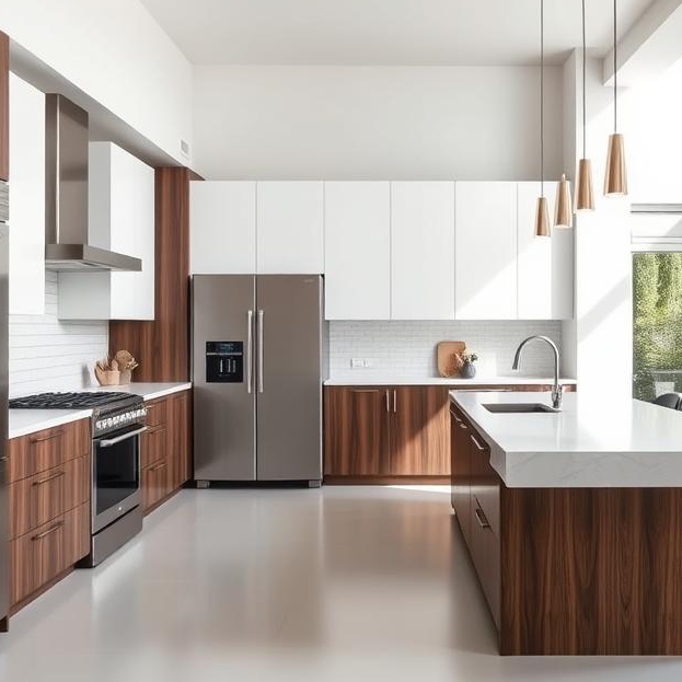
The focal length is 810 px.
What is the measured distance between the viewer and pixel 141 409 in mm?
5206

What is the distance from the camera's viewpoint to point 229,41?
650cm

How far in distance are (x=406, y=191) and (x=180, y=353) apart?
2247 millimetres

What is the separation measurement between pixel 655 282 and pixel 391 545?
3.59 metres

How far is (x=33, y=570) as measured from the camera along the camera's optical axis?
3.81 meters

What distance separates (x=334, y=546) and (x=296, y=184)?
3.15m

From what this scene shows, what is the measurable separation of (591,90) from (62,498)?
497 centimetres

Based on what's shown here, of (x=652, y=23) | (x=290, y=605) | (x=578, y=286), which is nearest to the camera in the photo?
(x=290, y=605)

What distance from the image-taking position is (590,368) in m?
6.42

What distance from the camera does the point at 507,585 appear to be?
3.08 metres

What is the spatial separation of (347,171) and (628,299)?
2627 millimetres

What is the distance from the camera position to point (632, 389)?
6695mm

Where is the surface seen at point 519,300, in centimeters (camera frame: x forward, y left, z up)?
(659, -148, 33)

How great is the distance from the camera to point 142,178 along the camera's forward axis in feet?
20.5

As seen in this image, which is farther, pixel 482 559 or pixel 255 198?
pixel 255 198

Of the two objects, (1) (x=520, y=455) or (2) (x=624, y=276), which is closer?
(1) (x=520, y=455)

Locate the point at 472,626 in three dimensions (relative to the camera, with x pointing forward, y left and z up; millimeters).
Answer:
(3387, -557, -1206)

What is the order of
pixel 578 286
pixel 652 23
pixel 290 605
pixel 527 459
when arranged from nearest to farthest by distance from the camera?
pixel 527 459
pixel 290 605
pixel 652 23
pixel 578 286

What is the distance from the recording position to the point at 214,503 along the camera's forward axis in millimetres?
6035

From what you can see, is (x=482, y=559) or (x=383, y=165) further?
(x=383, y=165)

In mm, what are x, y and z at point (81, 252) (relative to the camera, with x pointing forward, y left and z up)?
(4653, 1438, 495)

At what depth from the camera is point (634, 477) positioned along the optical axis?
2685 millimetres

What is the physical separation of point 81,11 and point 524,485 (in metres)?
3.70
